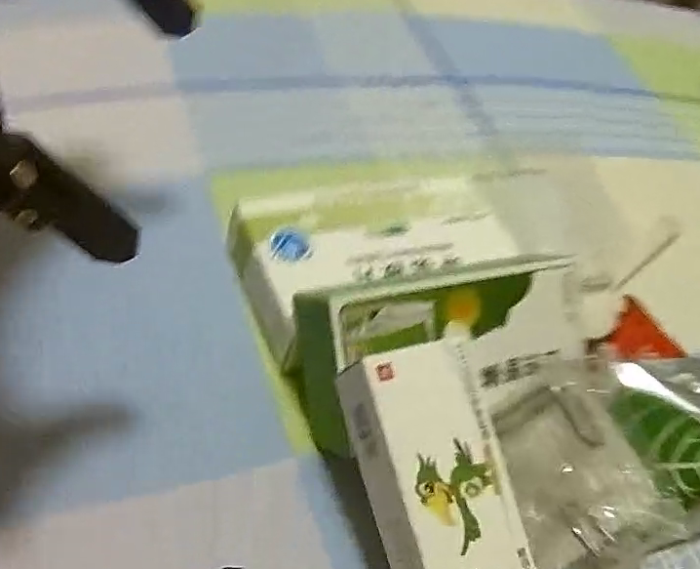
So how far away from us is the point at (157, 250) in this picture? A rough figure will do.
Approx. 12 inches.
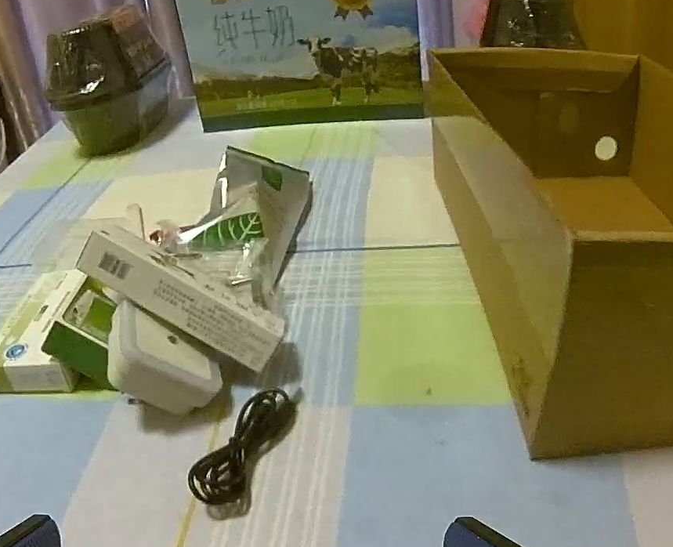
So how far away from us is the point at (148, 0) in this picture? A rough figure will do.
Approx. 58 inches.
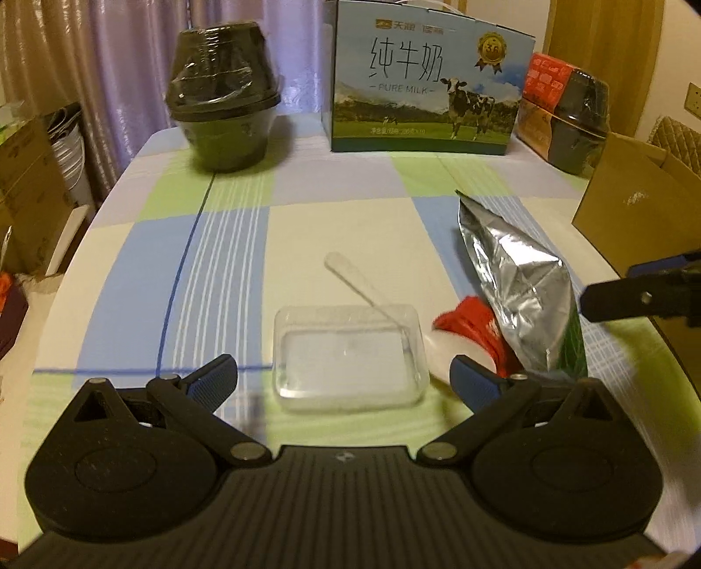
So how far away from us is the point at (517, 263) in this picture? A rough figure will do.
Approx. 8 inches.
